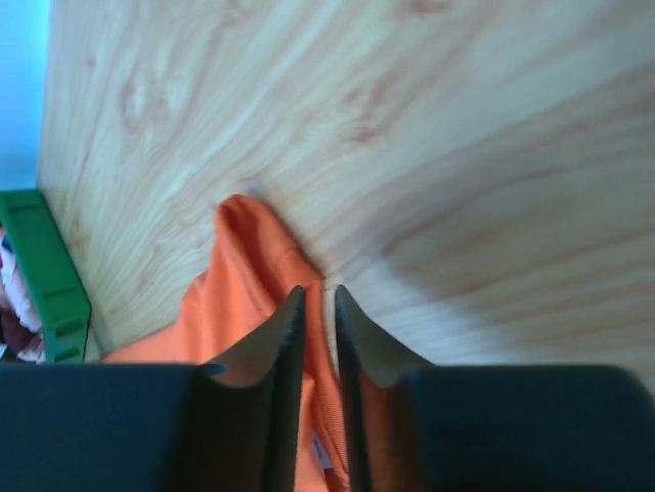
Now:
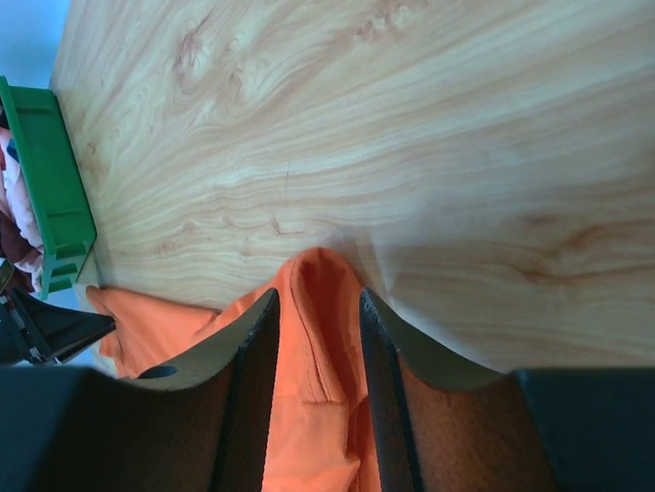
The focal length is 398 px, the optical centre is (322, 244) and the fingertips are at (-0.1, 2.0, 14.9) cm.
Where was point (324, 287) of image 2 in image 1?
[246, 224]
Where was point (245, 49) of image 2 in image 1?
[164, 75]
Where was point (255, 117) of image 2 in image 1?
[181, 123]
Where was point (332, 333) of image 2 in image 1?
[258, 258]
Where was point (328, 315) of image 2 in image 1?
[253, 245]
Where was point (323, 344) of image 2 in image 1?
[252, 269]
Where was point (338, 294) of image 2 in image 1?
[258, 228]
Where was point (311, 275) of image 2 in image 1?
[234, 217]
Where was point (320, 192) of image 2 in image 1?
[234, 156]
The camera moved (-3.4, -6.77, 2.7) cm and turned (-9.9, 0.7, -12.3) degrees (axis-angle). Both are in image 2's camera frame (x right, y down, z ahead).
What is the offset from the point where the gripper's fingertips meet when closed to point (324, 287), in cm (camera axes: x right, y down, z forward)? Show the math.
Same point in image 1: (246, 224)
Lens distortion: small
With the camera's turn undone = (246, 224) rotated by (9.9, -0.7, 12.3) degrees = (253, 137)
Shift in y = 137 - 287 = -150 px
Pixels from centre = 137 - 244 = -107 px
Depth = (focal length * move down - pixels from centre * move ahead) / shift = (398 * (-6.77) - (-107) * 2.7) / (-150) = (-2694.46 - (-288.9)) / (-150) = -2405.56 / (-150) = 16.0 cm
Right of the camera = (x - centre x) * depth / focal length = (324 - 322) * 16.0 / 398 = 0.1 cm
Down from the camera = (y - centre y) * depth / focal length = (287 - 244) * 16.0 / 398 = 1.7 cm
From the fingertips = (right, down, depth) - fingertips = (0.1, 1.7, 16.0) - (-0.1, 2.0, 14.9) = (0.2, -0.3, 1.1) cm
Between the fingers? maybe
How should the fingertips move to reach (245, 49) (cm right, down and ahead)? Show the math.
Same point in image 1: (164, 75)
Lens distortion: small
With the camera's turn undone = (164, 75) rotated by (9.9, -0.7, 12.3) degrees = (193, -49)
Shift in y = -49 - 49 = -98 px
Pixels from centre = -49 - 244 = -293 px
Depth = (focal length * move down - pixels from centre * move ahead) / shift = (398 * (-6.77) - (-293) * 2.7) / (-98) = (-2694.46 - (-791.1)) / (-98) = -1903.36 / (-98) = 19.4 cm
Right of the camera = (x - centre x) * depth / focal length = (245 - 322) * 19.4 / 398 = -3.8 cm
Down from the camera = (y - centre y) * depth / focal length = (49 - 244) * 19.4 / 398 = -9.5 cm
From the fingertips = (right, down, depth) - fingertips = (-3.8, -9.5, 19.4) - (-0.1, 2.0, 14.9) = (-3.7, -11.5, 4.5) cm
Between the fingers? no
